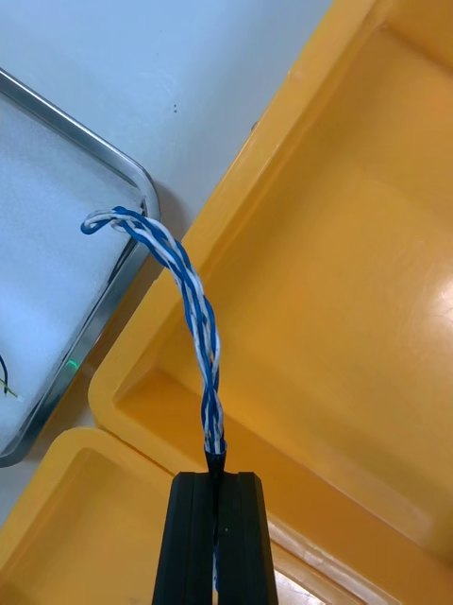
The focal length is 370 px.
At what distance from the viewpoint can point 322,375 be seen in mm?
266

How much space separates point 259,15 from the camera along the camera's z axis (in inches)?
8.98

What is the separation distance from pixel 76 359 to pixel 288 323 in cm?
15.0

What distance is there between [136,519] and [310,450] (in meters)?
0.157

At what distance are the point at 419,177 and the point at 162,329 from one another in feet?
0.607

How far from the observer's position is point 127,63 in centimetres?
24.3

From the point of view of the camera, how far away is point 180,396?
26.9 cm

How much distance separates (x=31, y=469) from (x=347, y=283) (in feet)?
0.975

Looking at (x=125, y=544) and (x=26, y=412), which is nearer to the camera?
(x=26, y=412)

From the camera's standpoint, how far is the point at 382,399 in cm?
26.4

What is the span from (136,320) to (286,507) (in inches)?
5.97

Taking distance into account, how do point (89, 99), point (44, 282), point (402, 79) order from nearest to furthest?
point (402, 79)
point (89, 99)
point (44, 282)

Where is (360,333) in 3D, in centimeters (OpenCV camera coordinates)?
(9.8, 2.1, 25.6)

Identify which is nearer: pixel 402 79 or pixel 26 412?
pixel 402 79

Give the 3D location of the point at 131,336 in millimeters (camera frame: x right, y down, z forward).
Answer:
(-49, 19, 209)

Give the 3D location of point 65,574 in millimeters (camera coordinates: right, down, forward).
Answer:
(-137, 244, 330)

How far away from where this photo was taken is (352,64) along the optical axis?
22.4cm

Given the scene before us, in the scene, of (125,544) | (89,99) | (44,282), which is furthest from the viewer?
(125,544)

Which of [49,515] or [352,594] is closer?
[352,594]

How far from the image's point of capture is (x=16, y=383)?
289 mm

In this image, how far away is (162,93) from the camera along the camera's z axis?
9.63 inches

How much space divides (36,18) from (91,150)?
104 millimetres

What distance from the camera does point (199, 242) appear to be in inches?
7.51
